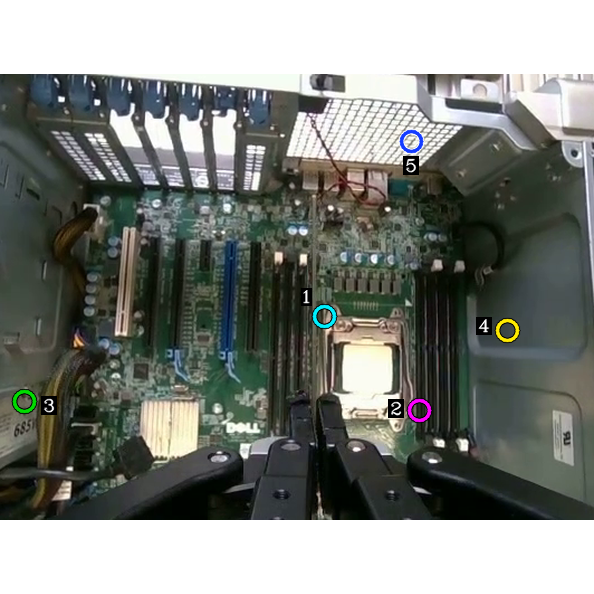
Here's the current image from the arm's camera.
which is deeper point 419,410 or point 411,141 point 419,410
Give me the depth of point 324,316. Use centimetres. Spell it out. thirty-seven centimetres
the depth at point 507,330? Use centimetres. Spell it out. thirty-four centimetres
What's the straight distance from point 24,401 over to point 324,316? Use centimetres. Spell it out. twenty-three centimetres
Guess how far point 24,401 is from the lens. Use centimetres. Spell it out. twenty-seven centimetres
